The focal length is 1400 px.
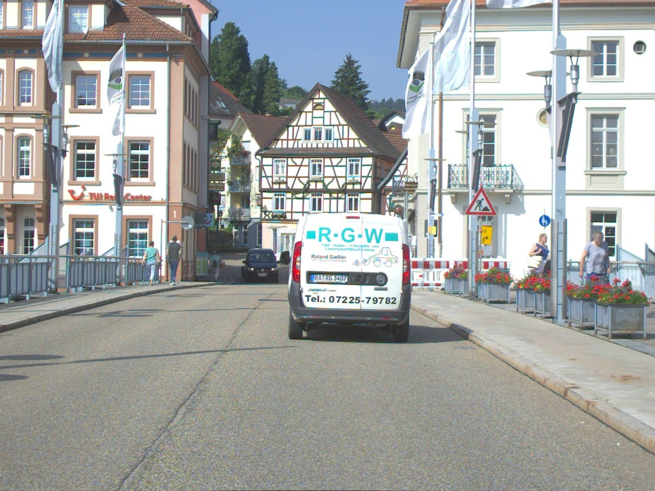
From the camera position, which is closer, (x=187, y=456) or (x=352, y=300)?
(x=187, y=456)

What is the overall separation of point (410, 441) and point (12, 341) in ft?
30.7

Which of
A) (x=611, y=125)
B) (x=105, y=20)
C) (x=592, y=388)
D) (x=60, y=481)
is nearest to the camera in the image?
(x=60, y=481)

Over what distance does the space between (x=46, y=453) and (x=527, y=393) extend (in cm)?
575

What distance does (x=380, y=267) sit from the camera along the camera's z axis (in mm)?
19635

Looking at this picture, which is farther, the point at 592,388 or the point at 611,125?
the point at 611,125

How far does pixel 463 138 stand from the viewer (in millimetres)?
52715

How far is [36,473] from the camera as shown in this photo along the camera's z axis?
8.18 meters

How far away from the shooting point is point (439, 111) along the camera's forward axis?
48.7m

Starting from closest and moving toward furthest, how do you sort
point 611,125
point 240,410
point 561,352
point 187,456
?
point 187,456
point 240,410
point 561,352
point 611,125

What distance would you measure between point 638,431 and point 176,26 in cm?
5429

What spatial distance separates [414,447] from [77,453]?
233 cm

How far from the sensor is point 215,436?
9875 mm

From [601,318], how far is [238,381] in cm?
970

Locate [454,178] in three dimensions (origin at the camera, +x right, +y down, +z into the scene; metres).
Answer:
(4.78, -2.50, 52.74)

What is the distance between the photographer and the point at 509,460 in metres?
9.25

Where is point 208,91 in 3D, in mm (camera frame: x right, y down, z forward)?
(-5862, -7519, 68928)

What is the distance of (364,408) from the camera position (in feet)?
38.9

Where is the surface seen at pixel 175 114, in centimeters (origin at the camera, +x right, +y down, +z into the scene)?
(-678, -581, 6258)

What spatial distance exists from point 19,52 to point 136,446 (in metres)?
55.0

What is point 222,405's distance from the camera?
11699mm

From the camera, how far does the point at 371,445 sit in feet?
31.7

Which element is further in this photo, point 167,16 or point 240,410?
point 167,16
